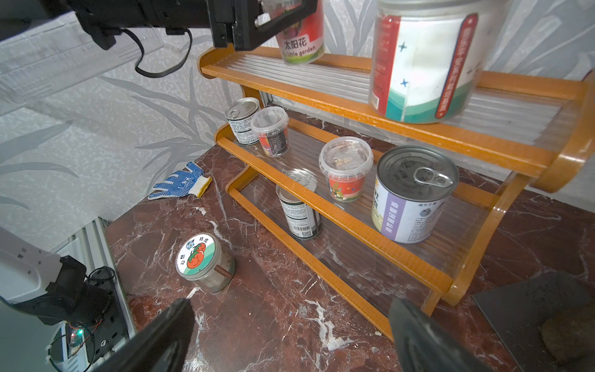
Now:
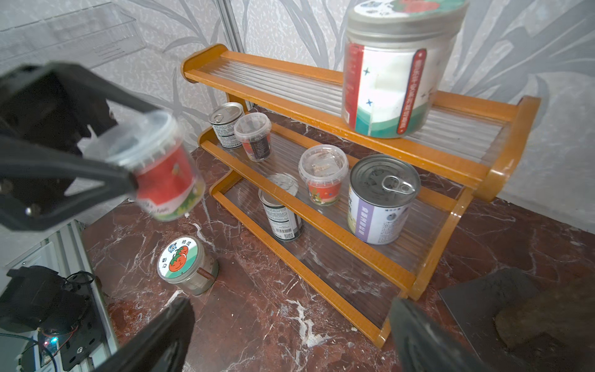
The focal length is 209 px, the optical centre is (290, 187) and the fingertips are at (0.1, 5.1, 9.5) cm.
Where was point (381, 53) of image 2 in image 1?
[421, 23]
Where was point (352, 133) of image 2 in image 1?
[382, 120]
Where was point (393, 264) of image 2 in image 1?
[425, 265]
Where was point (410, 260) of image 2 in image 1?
[441, 259]
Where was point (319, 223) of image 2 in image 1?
[341, 220]
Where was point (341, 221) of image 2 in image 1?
[365, 218]
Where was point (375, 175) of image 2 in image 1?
[405, 167]
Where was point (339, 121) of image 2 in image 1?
[366, 108]
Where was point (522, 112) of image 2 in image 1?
[593, 86]
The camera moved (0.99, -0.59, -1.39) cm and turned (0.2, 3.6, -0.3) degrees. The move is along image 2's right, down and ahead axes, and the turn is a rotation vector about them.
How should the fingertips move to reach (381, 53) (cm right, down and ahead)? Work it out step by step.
Same point in image 1: (421, 23)
Lens distortion: small
Corrected for the turn = (421, 23) rotated by (-0.2, -3.6, 0.3) degrees = (404, 31)
Parallax in x = 404 − 381 = 23 px
Pixels from centre = 404 − 290 = 114 px
Depth = (focal length × move right − pixels from centre × move ahead) ÷ parallax = (209 × 0.99 − 114 × (-1.39)) ÷ 23 = (206.91 − (-158.46)) ÷ 23 = 365.37 ÷ 23 = 15.9 cm
Right of the camera ≈ 6.9 cm
Down from the camera ≈ -9.5 cm
From the fingertips = (right, down, depth) − fingertips = (6.9, -9.5, 15.9) − (0.1, 5.1, 9.5) = (6.8, -14.6, 6.4) cm
Between the fingers? no
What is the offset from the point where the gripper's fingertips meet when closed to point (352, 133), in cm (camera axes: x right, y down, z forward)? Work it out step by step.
Same point in image 1: (382, 120)
Lens distortion: small
Corrected for the turn = (382, 120) rotated by (-0.2, -3.6, 0.3) degrees = (367, 123)
Parallax in x = 367 − 352 = 15 px
Pixels from centre = 367 − 290 = 77 px
Depth = (focal length × move right − pixels from centre × move ahead) ÷ parallax = (209 × 0.99 − 77 × (-1.39)) ÷ 15 = (206.91 − (-107.03)) ÷ 15 = 313.94 ÷ 15 = 20.9 cm
Right of the camera ≈ 6.2 cm
Down from the camera ≈ -5.0 cm
From the fingertips = (right, down, depth) − fingertips = (6.2, -5.0, 20.9) − (0.1, 5.1, 9.5) = (6.1, -10.1, 11.4) cm
Between the fingers? no
